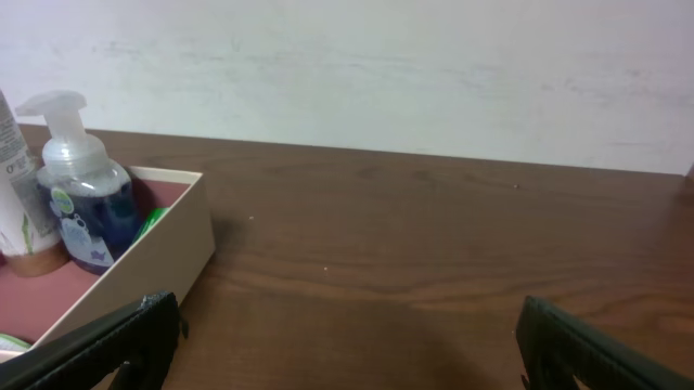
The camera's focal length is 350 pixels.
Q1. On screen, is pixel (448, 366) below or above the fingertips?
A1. below

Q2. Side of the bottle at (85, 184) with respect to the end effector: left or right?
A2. left

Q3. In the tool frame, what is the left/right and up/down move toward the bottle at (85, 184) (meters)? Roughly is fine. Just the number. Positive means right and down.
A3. [-0.20, 0.04]

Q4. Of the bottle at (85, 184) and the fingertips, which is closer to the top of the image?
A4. the bottle at (85, 184)

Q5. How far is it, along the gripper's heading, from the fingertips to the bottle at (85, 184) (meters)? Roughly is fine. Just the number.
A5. 0.18

